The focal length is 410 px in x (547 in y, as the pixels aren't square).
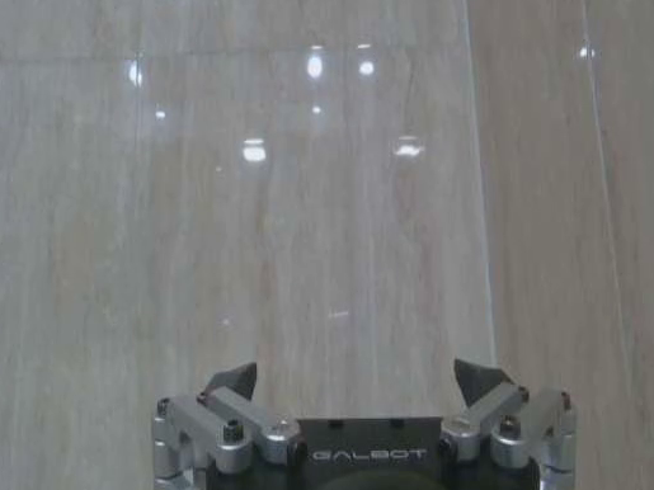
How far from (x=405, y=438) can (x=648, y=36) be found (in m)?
0.279

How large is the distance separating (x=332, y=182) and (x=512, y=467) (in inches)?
18.36

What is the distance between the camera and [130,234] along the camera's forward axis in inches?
22.58

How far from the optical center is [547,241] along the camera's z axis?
0.403 metres

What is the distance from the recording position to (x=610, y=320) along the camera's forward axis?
1.026ft

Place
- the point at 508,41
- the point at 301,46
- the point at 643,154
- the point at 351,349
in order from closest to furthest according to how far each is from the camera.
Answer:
the point at 643,154 → the point at 508,41 → the point at 351,349 → the point at 301,46

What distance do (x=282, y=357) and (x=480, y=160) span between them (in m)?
0.337

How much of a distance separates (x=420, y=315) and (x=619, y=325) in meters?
0.259

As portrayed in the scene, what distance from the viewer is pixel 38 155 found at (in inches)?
23.32

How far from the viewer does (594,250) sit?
330mm

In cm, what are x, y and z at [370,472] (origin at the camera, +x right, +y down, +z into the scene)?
(1.3, 4.9, 11.6)

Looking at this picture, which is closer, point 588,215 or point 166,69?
point 588,215

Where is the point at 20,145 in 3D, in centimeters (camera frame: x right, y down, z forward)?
(-42.8, -10.5, 59.5)

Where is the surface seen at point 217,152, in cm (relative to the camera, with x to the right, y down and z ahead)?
(-15.0, -9.6, 58.4)

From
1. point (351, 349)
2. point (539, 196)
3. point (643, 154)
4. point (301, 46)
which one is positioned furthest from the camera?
point (301, 46)

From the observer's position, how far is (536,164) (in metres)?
0.422

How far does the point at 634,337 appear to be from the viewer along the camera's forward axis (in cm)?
28.8

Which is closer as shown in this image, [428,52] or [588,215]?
[588,215]

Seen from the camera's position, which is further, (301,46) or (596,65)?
(301,46)

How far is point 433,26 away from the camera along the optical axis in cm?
59.9

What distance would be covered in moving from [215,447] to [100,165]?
1.824 feet

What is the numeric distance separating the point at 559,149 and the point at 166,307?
1.588 ft

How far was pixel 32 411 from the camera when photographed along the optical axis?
54.7cm
